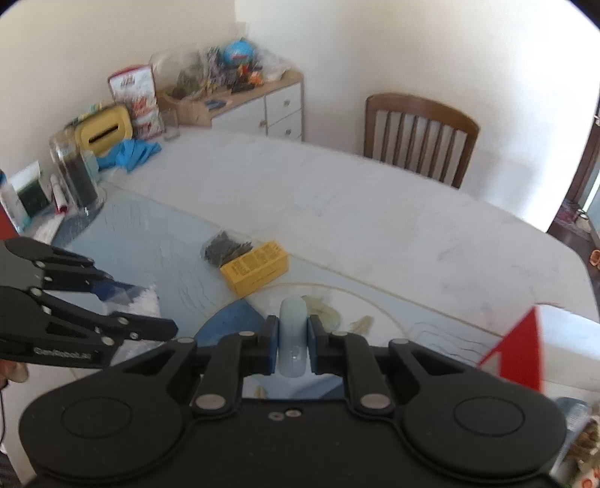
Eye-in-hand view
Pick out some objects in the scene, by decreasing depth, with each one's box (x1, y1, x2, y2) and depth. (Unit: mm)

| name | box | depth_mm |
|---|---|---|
| white wooden cabinet | [212, 83, 303, 140] | 1027 |
| wooden chair | [364, 93, 479, 188] | 839 |
| blue cloth | [96, 139, 162, 172] | 570 |
| yellow container | [75, 105, 133, 156] | 563 |
| glass jar | [49, 127, 103, 215] | 358 |
| yellow box | [220, 241, 288, 298] | 304 |

